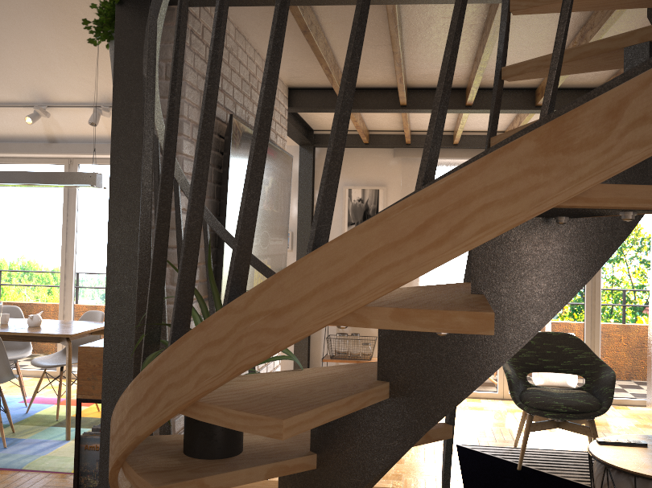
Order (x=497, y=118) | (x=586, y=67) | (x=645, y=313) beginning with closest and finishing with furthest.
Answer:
(x=586, y=67) → (x=497, y=118) → (x=645, y=313)

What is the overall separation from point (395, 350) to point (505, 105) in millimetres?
3291

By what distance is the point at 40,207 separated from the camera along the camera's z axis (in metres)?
7.42

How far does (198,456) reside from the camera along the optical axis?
1.87 m

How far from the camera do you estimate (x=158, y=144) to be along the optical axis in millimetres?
2325

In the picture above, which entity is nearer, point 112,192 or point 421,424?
point 421,424

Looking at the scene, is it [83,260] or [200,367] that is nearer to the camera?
[200,367]

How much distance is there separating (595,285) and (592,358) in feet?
5.71

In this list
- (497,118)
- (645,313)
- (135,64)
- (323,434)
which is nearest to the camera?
(323,434)

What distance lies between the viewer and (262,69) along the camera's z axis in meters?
4.02

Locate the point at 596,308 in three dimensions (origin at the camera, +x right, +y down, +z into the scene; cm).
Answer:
(254, 60, 666)

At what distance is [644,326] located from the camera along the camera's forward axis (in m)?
6.61

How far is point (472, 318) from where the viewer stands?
1.25 metres

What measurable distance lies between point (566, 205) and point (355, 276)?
15.4 inches

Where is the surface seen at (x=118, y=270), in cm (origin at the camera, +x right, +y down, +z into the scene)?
(-76, 10, 264)

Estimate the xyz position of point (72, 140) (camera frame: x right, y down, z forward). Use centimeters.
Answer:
(-250, -103, 708)

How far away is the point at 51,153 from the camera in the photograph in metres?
7.05

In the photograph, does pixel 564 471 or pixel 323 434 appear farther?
pixel 564 471

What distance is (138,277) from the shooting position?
2.02 meters

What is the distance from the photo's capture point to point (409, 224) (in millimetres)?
1257

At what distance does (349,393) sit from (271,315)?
0.37 m

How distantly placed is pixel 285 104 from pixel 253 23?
1.29 m

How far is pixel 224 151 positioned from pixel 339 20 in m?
0.85
